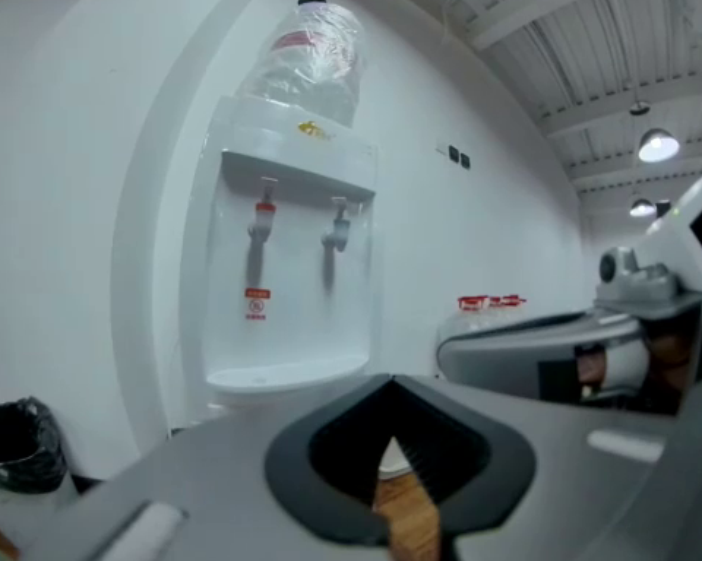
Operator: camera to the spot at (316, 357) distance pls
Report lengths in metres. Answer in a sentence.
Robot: The spot at (316, 357) lies at roughly 0.322 m from the camera.
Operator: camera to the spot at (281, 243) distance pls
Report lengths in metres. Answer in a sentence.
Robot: The spot at (281, 243) lies at roughly 0.298 m from the camera.
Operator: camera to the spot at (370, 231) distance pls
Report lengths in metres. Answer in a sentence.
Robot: The spot at (370, 231) lies at roughly 0.350 m from the camera.
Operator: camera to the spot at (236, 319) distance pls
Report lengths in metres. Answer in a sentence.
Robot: The spot at (236, 319) lies at roughly 0.267 m from the camera.
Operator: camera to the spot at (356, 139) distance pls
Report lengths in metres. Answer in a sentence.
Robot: The spot at (356, 139) lies at roughly 0.317 m from the camera.
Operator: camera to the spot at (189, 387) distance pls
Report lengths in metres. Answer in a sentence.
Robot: The spot at (189, 387) lies at roughly 0.215 m from the camera.
